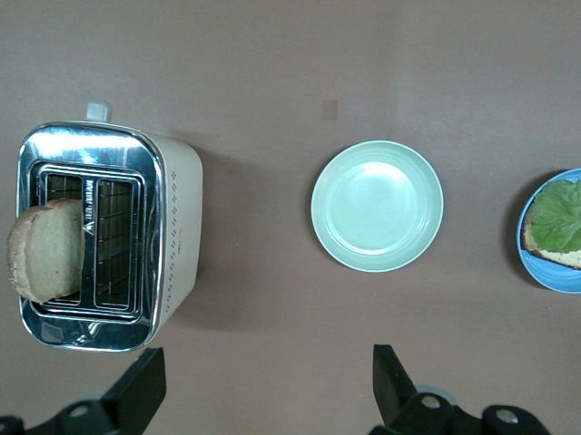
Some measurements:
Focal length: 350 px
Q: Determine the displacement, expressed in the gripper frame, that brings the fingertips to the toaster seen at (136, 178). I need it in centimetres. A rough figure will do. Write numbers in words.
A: Fifteen centimetres left, nine centimetres up, twenty centimetres forward.
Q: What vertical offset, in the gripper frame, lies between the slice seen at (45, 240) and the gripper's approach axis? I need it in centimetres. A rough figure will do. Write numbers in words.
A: Three centimetres up.
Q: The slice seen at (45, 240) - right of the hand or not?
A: No.
